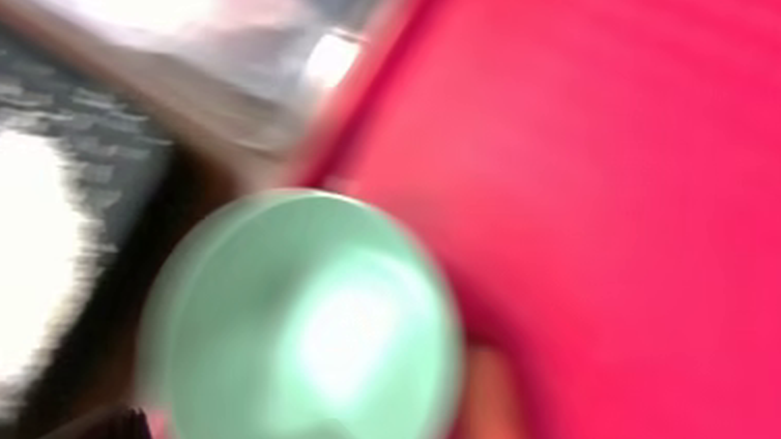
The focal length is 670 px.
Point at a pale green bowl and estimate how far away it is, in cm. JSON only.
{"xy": [301, 332], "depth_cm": 28.9}
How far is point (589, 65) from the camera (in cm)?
28.4
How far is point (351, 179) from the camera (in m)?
0.30
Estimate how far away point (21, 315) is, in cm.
33.0
